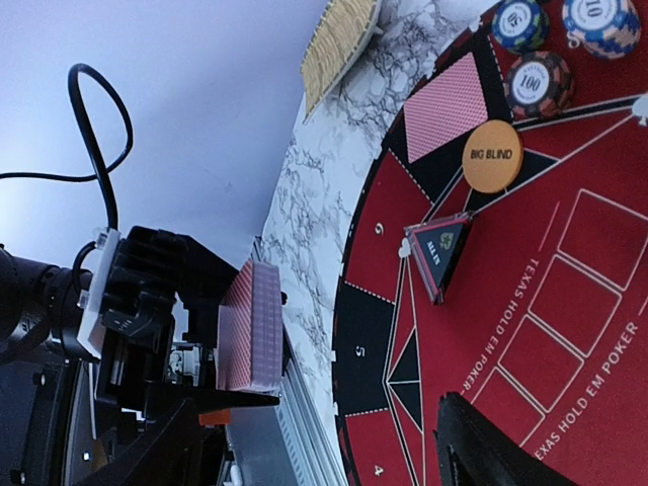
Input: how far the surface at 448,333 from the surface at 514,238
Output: 8.0 centimetres.
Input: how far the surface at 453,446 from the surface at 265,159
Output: 62.6 centimetres.
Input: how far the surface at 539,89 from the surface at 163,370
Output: 26.7 centimetres.
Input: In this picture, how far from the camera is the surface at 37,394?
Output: 338.9 centimetres.
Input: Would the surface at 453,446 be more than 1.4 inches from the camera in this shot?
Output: Yep.
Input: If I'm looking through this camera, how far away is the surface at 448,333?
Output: 22.2 centimetres.
